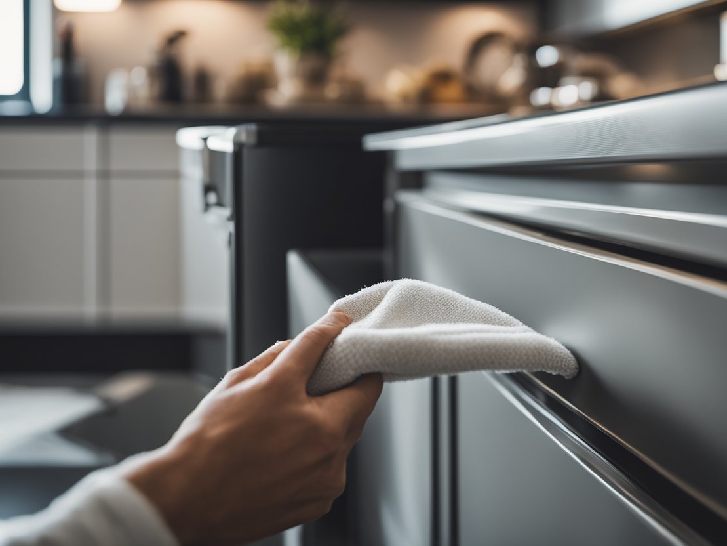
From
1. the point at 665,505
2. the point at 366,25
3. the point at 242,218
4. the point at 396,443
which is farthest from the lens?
the point at 366,25

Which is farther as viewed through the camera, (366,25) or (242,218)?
(366,25)

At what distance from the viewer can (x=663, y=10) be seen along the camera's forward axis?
209cm

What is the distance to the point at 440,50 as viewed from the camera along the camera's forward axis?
10.8 feet

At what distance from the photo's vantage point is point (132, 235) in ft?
8.62

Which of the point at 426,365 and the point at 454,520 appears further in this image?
the point at 454,520

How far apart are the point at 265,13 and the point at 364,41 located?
401 millimetres

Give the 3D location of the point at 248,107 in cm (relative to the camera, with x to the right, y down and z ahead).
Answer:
(-42, -60, 298)

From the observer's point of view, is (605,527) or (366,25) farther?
(366,25)

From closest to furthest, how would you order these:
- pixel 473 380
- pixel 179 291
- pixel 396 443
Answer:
pixel 473 380 < pixel 396 443 < pixel 179 291

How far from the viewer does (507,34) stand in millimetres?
3274

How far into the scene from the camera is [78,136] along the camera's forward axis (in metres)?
2.64

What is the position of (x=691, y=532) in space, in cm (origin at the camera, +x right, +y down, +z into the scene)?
(11, 9, 28)

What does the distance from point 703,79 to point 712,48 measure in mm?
90

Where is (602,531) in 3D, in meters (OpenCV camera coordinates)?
(0.09, 0.10, 0.32)

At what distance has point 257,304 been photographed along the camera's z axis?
83cm

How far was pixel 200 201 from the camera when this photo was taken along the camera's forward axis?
1059mm

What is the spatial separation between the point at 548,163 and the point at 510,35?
3.03 m

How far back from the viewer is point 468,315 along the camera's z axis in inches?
15.6

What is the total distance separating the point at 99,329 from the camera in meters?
2.64

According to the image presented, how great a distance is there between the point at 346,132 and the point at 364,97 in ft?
7.01

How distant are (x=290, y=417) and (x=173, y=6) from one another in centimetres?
313

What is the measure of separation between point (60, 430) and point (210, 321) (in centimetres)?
133
